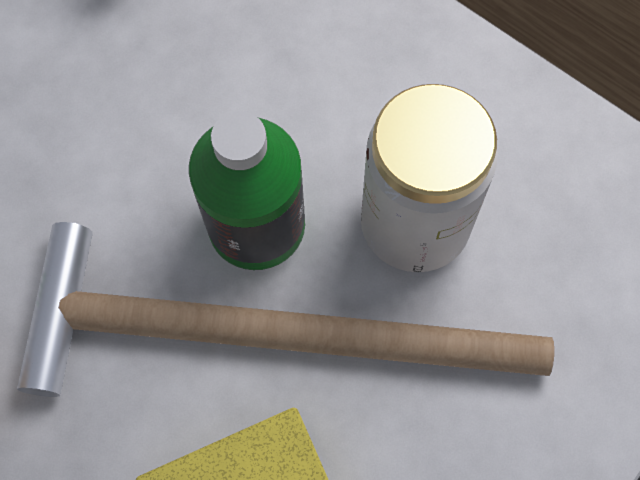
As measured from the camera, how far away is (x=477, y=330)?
59.8 centimetres

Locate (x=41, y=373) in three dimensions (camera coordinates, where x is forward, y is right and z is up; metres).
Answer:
(0.584, -0.172, -0.083)

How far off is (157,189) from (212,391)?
0.484 ft

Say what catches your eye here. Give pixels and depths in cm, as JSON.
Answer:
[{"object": "jar", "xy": [426, 176], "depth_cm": 51.3}, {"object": "bottle", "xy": [249, 190], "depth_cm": 53.6}]

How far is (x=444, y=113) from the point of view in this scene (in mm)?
526

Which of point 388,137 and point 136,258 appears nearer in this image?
point 388,137

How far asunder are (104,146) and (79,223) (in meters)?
0.060

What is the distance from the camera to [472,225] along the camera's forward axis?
0.589 m

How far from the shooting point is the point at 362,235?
2.103 feet

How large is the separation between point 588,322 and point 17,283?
1.244ft

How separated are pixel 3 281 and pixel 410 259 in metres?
0.272

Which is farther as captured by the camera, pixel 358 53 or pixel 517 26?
pixel 517 26

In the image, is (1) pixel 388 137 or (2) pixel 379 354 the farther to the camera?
(2) pixel 379 354

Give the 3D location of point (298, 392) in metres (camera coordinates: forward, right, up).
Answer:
(0.604, -0.014, -0.098)

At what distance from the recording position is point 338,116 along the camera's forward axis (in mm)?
673

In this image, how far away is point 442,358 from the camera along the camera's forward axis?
59.0 centimetres

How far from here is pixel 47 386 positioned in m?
0.583

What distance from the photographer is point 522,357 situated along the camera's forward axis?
1.923ft
